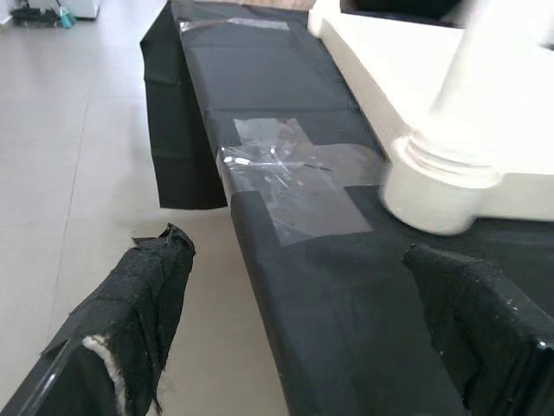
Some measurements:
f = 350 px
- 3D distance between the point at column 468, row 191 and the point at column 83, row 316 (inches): 8
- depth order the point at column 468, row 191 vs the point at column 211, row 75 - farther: point at column 211, row 75
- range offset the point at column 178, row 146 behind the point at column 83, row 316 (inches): 32
